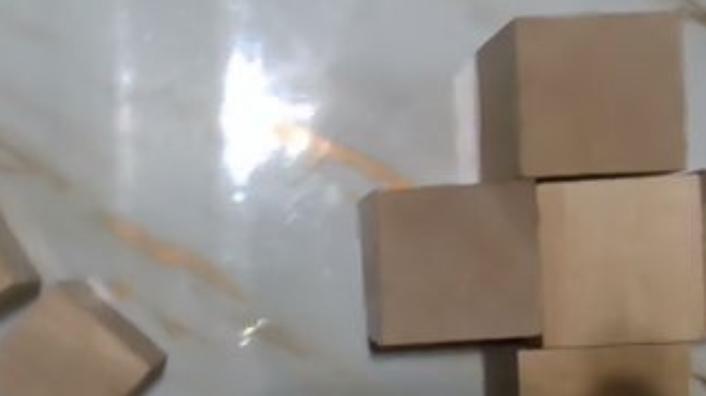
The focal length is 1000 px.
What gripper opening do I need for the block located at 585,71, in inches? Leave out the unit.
3.0
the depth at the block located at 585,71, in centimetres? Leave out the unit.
35.6
